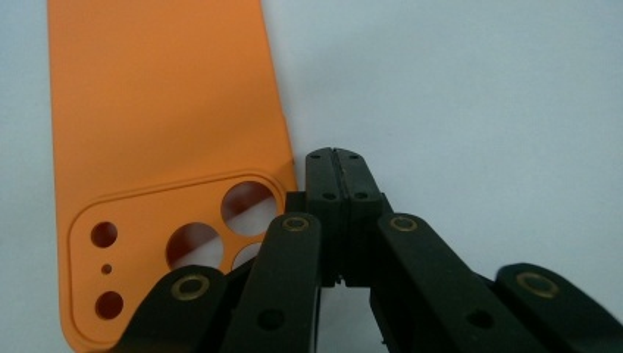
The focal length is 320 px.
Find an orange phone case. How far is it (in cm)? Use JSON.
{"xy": [172, 143], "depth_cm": 10.6}
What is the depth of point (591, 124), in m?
0.128
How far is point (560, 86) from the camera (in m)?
0.131
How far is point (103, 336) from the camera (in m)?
0.094
